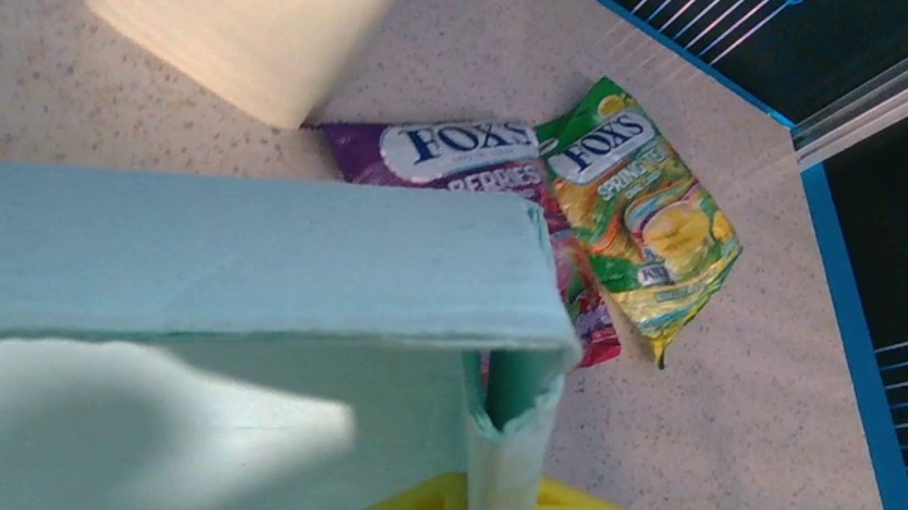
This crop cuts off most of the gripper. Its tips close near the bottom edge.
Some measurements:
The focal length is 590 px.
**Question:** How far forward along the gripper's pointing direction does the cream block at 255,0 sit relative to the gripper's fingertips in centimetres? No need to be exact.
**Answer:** 18

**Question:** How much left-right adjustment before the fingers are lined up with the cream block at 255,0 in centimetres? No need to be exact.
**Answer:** 9 left

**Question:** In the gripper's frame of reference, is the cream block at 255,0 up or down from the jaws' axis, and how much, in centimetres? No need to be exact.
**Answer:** 7 up

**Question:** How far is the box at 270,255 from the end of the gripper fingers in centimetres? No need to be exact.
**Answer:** 5

